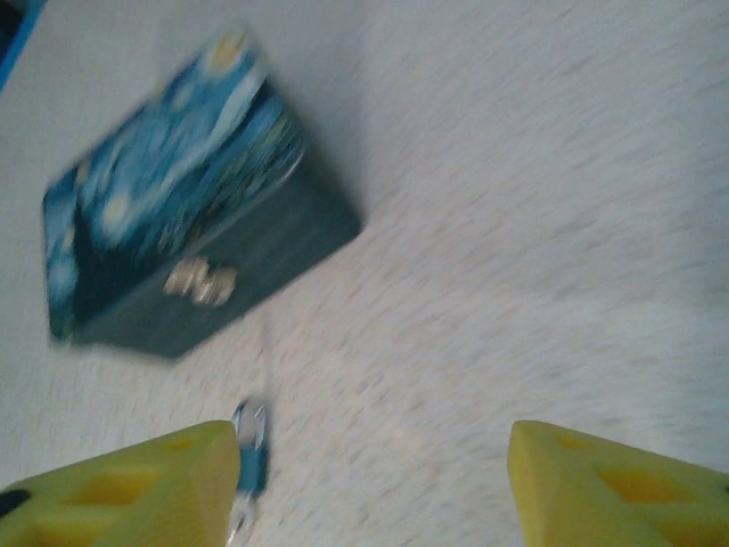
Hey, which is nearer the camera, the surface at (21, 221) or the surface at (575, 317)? The surface at (575, 317) is closer.
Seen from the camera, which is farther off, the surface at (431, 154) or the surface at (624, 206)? The surface at (431, 154) sits farther back.
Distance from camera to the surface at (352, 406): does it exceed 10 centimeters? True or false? True
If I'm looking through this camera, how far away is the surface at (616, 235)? It's 20.5 centimeters away.
